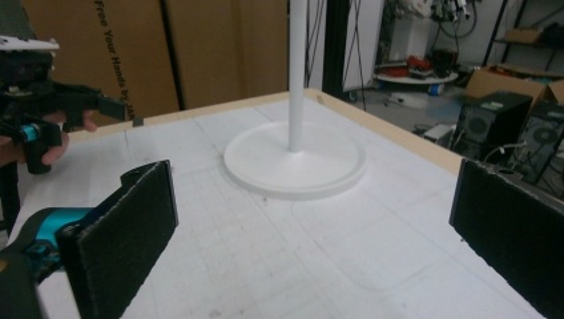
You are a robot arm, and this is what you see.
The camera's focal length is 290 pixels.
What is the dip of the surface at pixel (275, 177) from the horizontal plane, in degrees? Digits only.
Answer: 1
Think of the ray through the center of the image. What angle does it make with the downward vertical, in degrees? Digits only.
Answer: 60
